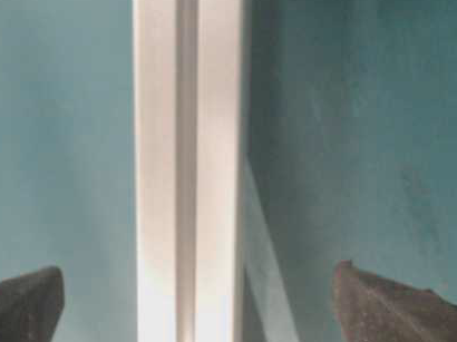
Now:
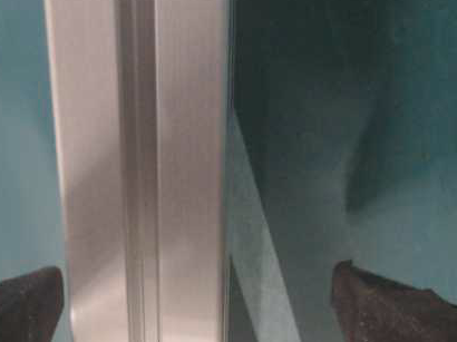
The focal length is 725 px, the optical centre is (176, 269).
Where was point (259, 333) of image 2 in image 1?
[266, 327]
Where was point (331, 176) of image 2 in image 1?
[314, 210]
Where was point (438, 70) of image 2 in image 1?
[383, 136]
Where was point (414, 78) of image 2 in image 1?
[367, 141]
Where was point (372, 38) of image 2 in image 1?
[337, 115]
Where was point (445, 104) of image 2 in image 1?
[390, 158]
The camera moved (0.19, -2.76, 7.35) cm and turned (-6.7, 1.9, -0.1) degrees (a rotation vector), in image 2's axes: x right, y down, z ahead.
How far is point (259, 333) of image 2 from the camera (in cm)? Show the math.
Same point in image 1: (266, 327)
Lens distortion: small
Corrected for the turn = (266, 327) rotated by (6.7, -1.9, 0.1) degrees = (241, 242)
Shift in y = 242 - 333 = -91 px
Pixels from centre = 242 - 269 = -27 px
Depth = (focal length · move down - pixels from centre · move ahead) / shift = (725 · (-2.76) - (-27) · 7.35) / (-91) = (-2001 - (-198.45)) / (-91) = -1802.55 / (-91) = 19.8 cm
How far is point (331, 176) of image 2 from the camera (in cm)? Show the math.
Same point in image 1: (314, 210)
Lens distortion: small
Corrected for the turn = (314, 210) rotated by (6.7, -1.9, 0.1) degrees = (291, 124)
Shift in y = 124 - 176 = -52 px
Pixels from centre = 124 - 269 = -145 px
Depth = (focal length · move down - pixels from centre · move ahead) / shift = (725 · (-2.76) - (-145) · 7.35) / (-52) = (-2001 - (-1065.75)) / (-52) = -935.25 / (-52) = 18.0 cm
